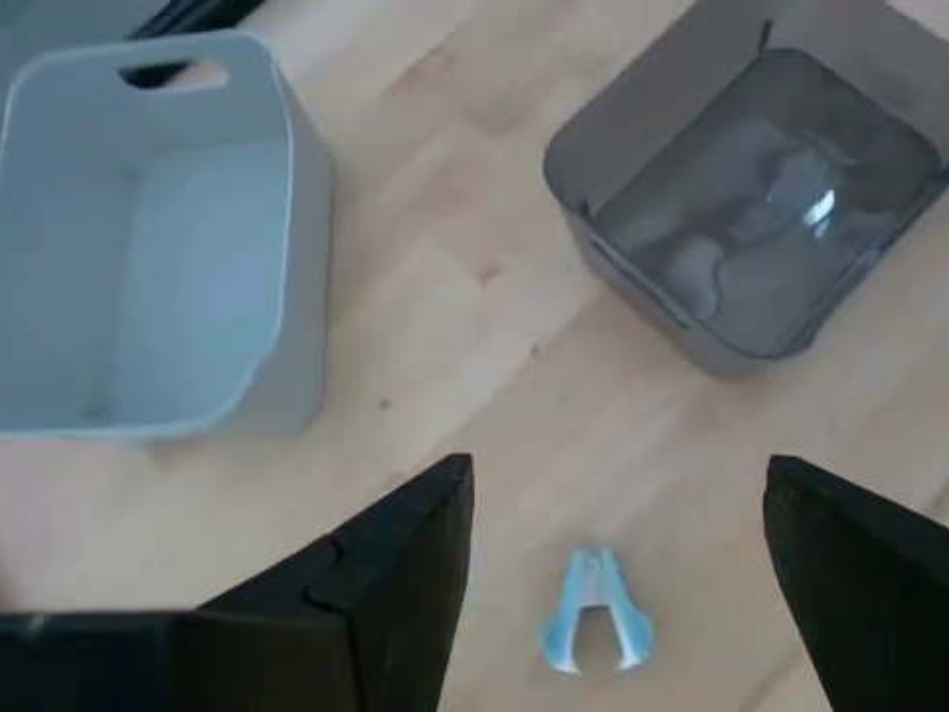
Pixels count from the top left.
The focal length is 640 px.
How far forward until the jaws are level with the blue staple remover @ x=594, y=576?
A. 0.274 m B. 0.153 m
B
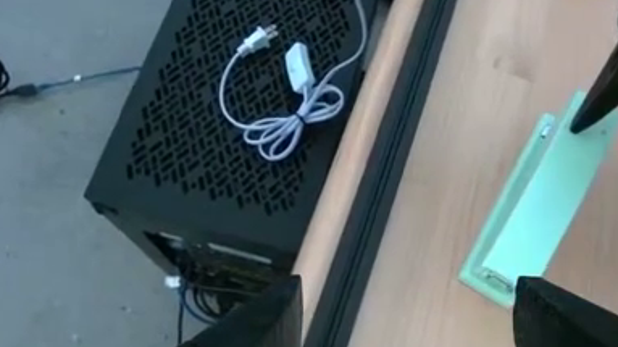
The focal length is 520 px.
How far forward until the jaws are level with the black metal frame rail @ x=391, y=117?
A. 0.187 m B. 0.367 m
A
